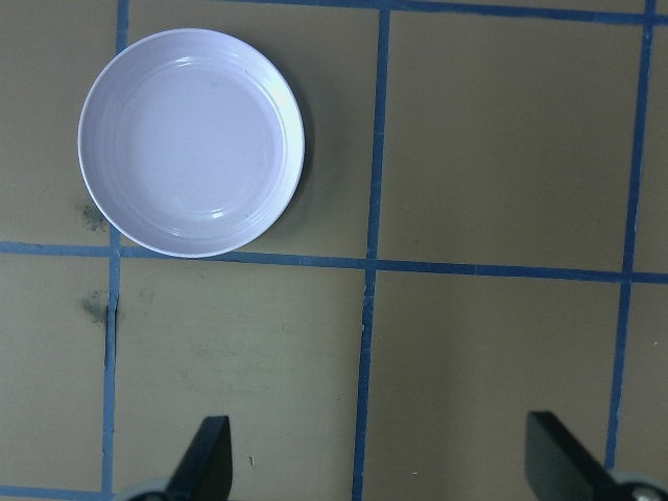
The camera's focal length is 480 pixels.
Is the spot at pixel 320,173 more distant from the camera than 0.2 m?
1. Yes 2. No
1.
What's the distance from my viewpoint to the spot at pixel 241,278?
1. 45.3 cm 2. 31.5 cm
1.
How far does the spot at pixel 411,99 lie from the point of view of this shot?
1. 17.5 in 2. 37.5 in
1.
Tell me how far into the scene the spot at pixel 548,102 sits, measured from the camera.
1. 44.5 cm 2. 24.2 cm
1.
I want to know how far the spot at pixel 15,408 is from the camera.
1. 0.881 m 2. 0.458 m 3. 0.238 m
2.
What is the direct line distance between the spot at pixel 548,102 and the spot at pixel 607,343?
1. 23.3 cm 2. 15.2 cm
1.
